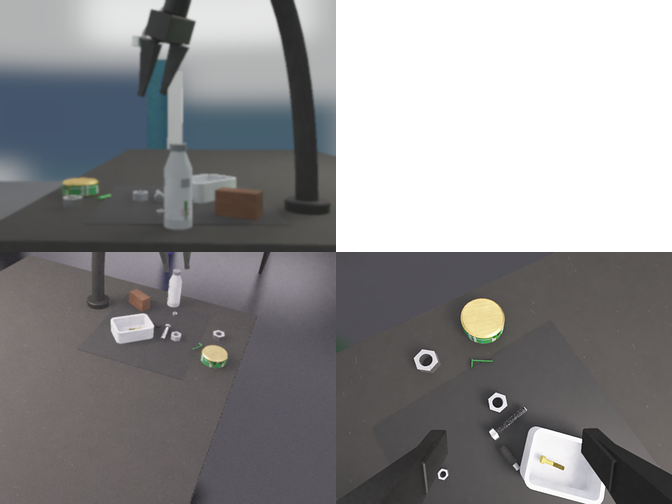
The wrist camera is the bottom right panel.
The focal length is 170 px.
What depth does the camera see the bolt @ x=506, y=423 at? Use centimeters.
It's 31.7 cm away.

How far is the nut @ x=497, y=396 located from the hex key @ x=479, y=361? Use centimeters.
It's about 8.1 cm.

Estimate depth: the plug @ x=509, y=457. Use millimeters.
Maybe 306 mm.

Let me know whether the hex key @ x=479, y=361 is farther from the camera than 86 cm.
No.

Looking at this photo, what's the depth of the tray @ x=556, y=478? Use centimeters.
It's about 31.7 cm away.

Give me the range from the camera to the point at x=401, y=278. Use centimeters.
It's roughly 111.8 cm from the lens.

